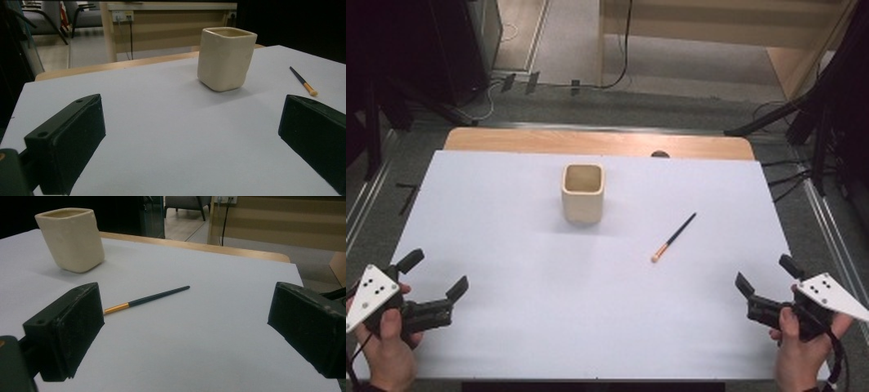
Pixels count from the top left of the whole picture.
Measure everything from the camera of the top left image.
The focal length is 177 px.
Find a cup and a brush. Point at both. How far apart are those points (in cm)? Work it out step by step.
Cup: at (225, 58), depth ≈ 30.6 cm
Brush: at (303, 81), depth ≈ 39.6 cm
Difference across the image ≈ 20.6 cm
Depth difference = 39.6 − 30.6 = 9.0 cm
Straight-line distance = √(difference across the image² + depth difference²) = √(20.6² + 9.0²) = 22.5 cm
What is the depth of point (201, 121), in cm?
27.4
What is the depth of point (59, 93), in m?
0.326
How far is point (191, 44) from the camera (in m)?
1.835
